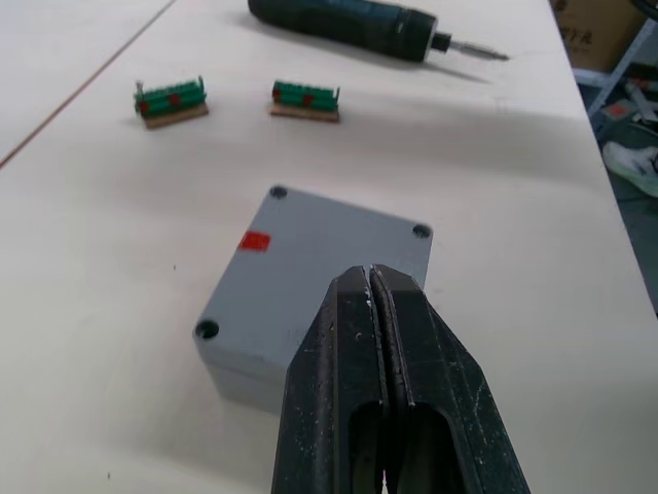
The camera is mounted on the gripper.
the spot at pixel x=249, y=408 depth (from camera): 155 millimetres
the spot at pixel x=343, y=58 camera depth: 339 millimetres
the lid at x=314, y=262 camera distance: 147 millimetres
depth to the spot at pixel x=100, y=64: 299 millimetres
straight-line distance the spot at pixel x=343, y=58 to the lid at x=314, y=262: 255 millimetres
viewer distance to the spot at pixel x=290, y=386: 62 millimetres
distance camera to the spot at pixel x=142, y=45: 320 millimetres
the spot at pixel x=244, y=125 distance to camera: 271 millimetres
